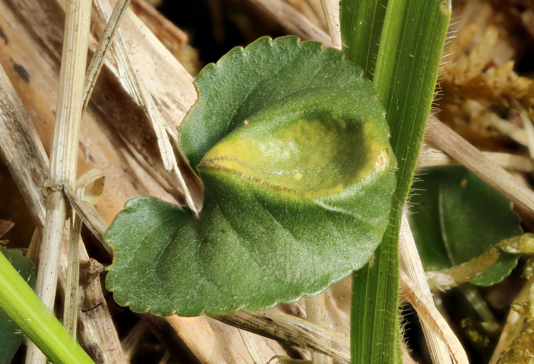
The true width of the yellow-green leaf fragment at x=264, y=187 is 2.4cm.
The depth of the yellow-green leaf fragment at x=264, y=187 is 4.5cm.
